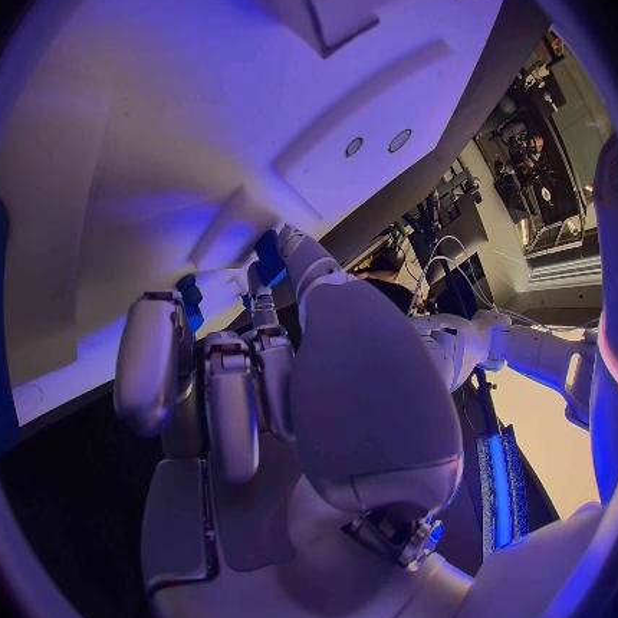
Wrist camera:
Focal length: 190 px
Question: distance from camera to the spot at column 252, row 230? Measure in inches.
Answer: 4.4

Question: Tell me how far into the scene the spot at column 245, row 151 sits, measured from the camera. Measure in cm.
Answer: 6.9

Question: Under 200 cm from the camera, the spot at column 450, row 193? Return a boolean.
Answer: true

